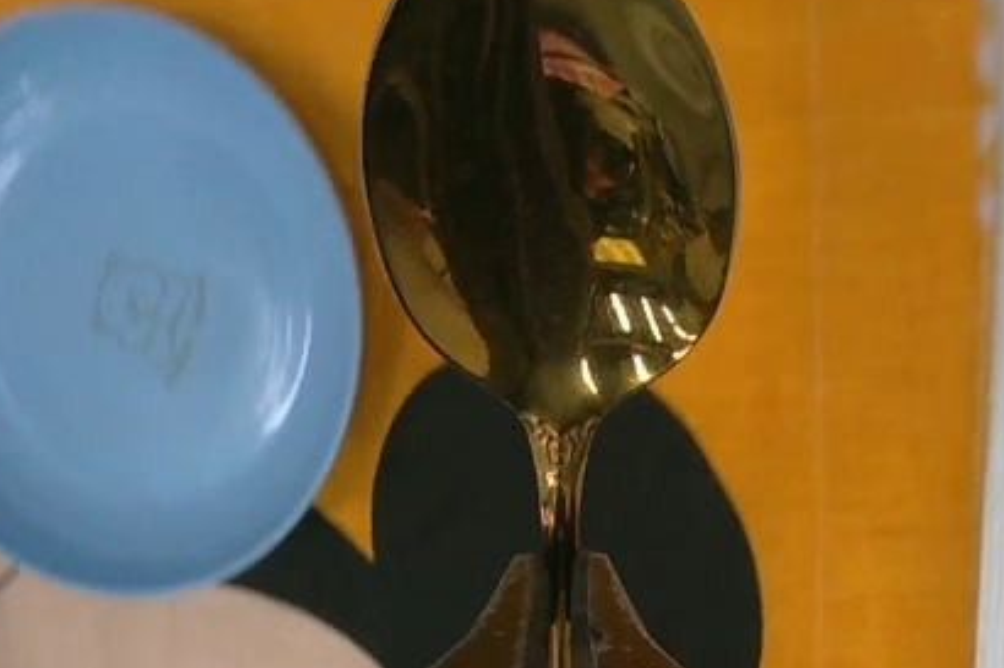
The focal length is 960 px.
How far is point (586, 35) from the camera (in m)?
0.108
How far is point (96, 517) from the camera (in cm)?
35.8
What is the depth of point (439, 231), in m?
0.118
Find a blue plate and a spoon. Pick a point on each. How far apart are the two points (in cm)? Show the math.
Blue plate: pixel (111, 280), depth ≈ 34.5 cm
Spoon: pixel (552, 177), depth ≈ 11.4 cm
Offset in the image plane ≈ 17.0 cm
Depth offset = 34.5 - 11.4 = 23.1 cm
Total distance = √(offset in the image plane² + depth offset²) = √(17.0² + 23.1²) = 28.7 cm
